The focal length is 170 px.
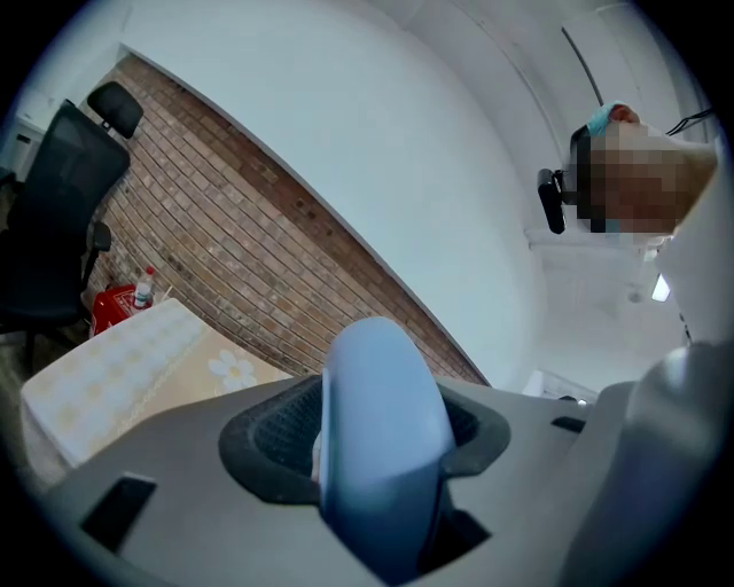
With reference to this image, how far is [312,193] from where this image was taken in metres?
0.717

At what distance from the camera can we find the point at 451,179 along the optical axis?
955 mm

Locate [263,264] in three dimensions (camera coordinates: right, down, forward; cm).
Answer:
(-50.2, -13.3, 75.3)

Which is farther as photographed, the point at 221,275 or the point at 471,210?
the point at 471,210

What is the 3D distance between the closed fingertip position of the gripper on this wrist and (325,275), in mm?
820

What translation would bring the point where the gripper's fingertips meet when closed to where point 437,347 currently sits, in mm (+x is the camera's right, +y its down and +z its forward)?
(566, 411, 1224)

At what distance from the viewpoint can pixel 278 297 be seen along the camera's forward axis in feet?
2.645

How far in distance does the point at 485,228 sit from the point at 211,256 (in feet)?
5.779

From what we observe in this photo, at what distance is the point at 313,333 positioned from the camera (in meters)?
0.909

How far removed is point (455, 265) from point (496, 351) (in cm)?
119.4

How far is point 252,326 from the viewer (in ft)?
2.540

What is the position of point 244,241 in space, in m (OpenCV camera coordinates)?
(-0.580, -0.239, 0.701)

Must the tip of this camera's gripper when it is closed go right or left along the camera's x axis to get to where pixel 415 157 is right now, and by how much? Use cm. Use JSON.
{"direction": "right", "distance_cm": 26.7}

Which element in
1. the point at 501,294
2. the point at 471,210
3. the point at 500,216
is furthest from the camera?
the point at 501,294

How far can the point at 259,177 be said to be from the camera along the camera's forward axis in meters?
0.672

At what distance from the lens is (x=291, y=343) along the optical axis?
869 millimetres

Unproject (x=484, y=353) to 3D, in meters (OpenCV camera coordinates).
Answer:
(1.105, 0.588, 1.411)

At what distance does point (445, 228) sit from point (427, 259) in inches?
9.84

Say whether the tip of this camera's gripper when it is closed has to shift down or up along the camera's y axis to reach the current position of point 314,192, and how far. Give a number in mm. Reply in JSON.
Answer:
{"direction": "up", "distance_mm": 500}

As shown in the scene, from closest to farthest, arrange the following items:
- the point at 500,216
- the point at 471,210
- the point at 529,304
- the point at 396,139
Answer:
the point at 396,139 → the point at 471,210 → the point at 500,216 → the point at 529,304

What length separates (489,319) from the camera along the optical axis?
1342 mm

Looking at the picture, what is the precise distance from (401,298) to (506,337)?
57.59 inches

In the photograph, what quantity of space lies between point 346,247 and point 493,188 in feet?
4.517

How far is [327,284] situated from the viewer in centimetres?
89.8

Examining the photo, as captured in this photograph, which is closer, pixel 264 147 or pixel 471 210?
pixel 264 147

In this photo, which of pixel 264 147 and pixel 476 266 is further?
pixel 476 266

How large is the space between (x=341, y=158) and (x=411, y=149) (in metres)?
0.439
